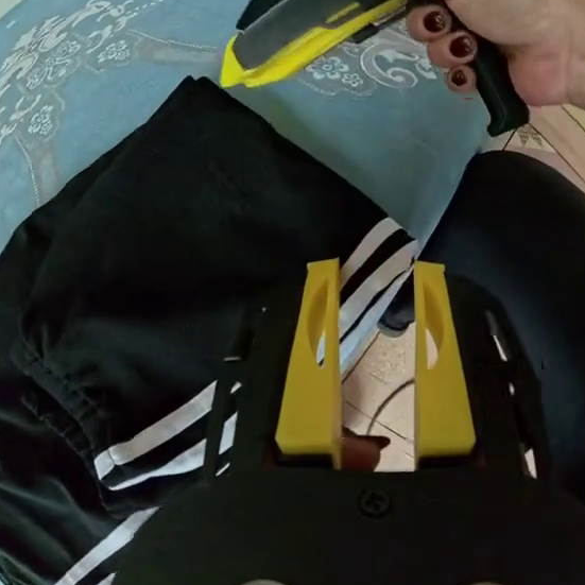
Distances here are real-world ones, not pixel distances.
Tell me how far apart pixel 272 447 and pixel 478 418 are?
0.167 feet

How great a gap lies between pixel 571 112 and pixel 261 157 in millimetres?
2007

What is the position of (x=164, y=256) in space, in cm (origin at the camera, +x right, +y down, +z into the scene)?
(-10.9, -2.8, 24.4)

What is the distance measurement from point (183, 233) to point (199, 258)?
0.027m

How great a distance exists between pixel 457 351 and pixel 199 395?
198 millimetres

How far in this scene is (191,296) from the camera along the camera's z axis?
235 millimetres

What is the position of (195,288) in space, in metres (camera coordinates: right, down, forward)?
(-0.077, -0.003, 0.237)

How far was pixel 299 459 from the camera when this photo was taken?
2.60 inches

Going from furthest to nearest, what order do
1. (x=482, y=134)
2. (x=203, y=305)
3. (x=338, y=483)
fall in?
(x=482, y=134), (x=203, y=305), (x=338, y=483)

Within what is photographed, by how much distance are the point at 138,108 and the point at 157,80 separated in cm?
4.7

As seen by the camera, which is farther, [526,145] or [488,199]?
[526,145]

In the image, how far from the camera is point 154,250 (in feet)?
0.806

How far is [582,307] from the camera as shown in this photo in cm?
18.6

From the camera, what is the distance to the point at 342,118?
292 mm

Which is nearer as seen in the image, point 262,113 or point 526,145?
point 262,113

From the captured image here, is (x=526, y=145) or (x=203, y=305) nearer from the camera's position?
(x=203, y=305)

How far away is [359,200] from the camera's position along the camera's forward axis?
0.778 feet

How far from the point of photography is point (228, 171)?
25.2cm

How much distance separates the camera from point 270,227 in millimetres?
243

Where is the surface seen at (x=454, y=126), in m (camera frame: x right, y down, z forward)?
(0.186, -0.202, 0.287)

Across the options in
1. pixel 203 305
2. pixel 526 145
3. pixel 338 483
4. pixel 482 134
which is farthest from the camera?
pixel 526 145

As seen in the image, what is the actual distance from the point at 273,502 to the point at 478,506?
39mm

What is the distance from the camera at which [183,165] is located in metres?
0.254
